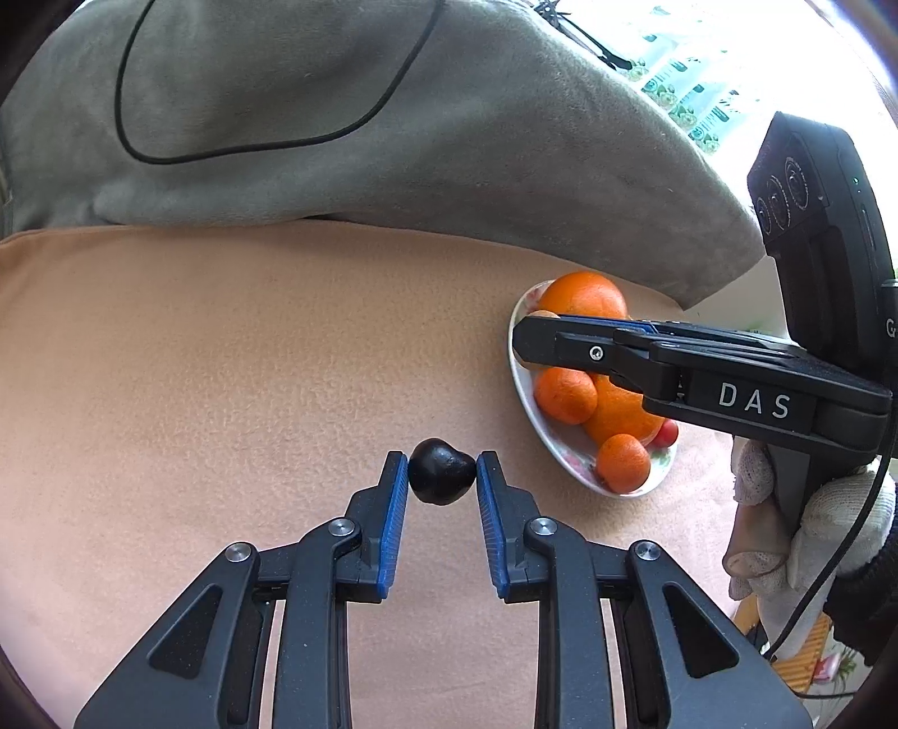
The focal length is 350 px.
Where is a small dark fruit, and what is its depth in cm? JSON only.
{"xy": [441, 473], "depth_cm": 11.3}
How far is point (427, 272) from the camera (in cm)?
25.2
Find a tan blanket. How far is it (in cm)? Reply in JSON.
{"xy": [224, 365], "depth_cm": 16.6}
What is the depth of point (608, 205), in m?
0.28
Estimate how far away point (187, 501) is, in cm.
12.8
